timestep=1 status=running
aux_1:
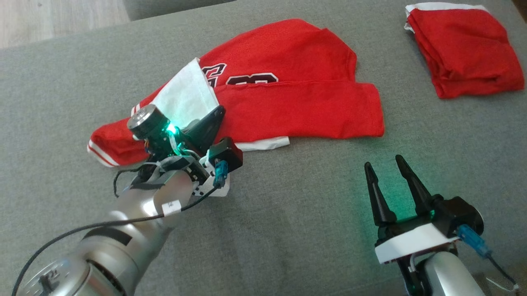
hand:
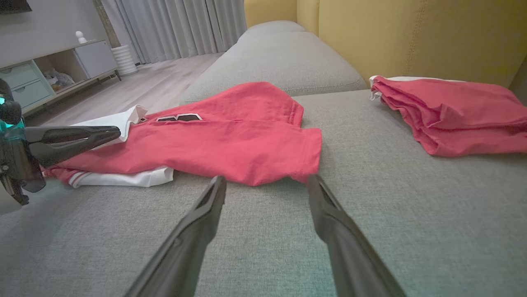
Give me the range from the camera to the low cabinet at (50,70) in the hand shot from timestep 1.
191.2 centimeters

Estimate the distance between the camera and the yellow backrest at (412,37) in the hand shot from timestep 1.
43.9 centimeters

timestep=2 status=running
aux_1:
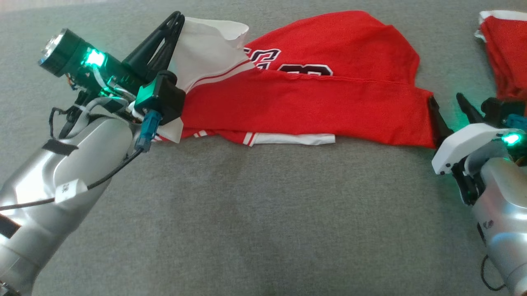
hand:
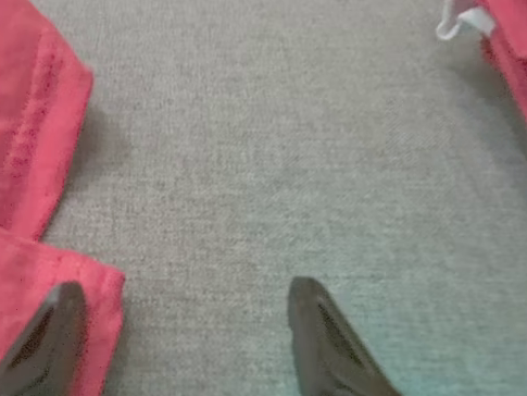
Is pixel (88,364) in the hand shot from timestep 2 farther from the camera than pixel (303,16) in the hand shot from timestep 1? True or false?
False

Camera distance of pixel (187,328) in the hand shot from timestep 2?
11.3 centimeters

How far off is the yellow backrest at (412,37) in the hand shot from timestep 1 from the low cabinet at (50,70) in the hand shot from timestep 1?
294.7 centimeters

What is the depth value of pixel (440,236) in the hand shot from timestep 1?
14.0 centimeters

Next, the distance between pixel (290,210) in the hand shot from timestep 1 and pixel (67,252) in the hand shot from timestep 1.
18.9 centimeters

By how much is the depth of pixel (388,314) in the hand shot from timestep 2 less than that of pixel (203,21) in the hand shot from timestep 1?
284.6 centimeters

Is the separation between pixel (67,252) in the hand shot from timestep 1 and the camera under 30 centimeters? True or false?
True

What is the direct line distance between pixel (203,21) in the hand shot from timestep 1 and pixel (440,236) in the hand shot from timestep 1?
370.9 centimeters

